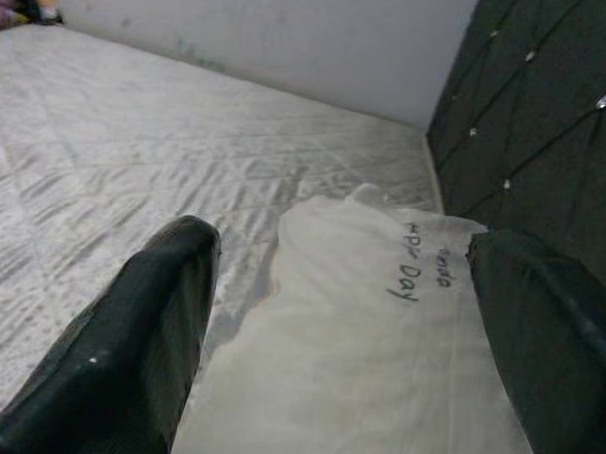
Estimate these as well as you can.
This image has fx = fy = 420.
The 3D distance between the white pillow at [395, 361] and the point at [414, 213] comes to 279 millimeters.
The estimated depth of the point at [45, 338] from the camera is 502 millimeters.
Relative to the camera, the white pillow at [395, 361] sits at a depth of 365 millimeters.
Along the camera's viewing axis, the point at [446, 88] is 1255 millimeters out.
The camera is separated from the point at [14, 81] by 1028 millimeters.
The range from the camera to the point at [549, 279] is 72 millimeters.
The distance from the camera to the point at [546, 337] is 71 millimeters.
